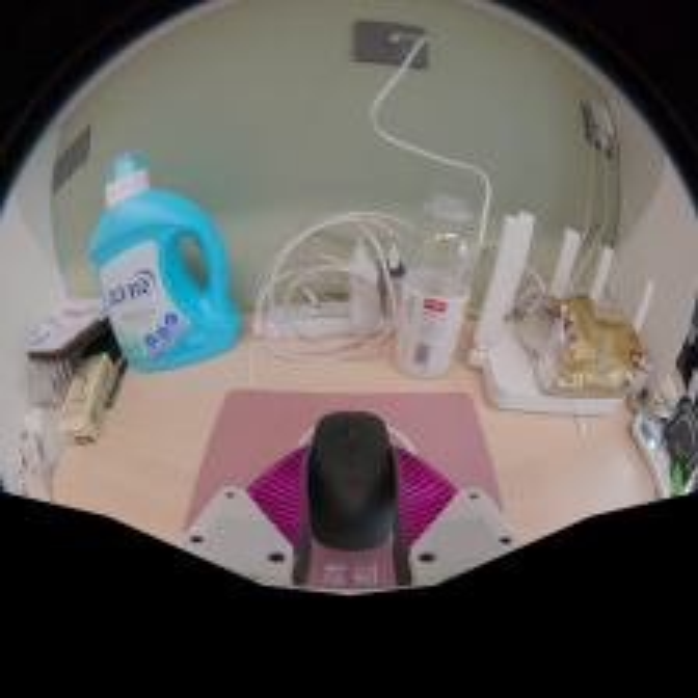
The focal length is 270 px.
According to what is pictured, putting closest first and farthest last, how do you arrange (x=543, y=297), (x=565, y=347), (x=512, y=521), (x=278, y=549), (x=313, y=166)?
(x=278, y=549) < (x=512, y=521) < (x=565, y=347) < (x=543, y=297) < (x=313, y=166)

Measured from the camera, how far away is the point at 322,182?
28.5 centimetres

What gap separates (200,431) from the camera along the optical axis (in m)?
0.233

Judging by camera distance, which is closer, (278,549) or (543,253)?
(278,549)

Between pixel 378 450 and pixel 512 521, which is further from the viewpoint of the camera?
pixel 512 521

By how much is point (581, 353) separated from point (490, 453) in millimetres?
141

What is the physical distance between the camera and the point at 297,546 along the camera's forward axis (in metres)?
0.069

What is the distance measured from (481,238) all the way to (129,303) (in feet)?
1.298

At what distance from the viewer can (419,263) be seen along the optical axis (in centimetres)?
22.7

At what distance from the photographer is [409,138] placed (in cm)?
24.6

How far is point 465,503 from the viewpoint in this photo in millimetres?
87

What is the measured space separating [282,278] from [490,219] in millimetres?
305

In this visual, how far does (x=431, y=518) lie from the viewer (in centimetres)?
8.3

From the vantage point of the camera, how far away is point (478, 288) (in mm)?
372

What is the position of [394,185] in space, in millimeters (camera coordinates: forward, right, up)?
(288, 55, 199)

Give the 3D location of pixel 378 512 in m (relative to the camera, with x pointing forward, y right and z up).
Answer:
(0.117, 0.014, -0.081)

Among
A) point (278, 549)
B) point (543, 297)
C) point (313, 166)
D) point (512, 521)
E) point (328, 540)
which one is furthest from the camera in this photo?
point (313, 166)

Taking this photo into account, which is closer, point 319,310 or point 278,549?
point 278,549

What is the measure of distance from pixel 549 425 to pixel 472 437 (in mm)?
106

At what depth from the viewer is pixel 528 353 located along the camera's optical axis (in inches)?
10.48

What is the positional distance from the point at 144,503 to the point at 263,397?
6.83 inches

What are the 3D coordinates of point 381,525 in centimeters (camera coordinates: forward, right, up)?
(11.9, 1.7, -9.2)

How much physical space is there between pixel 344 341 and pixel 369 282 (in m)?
0.083
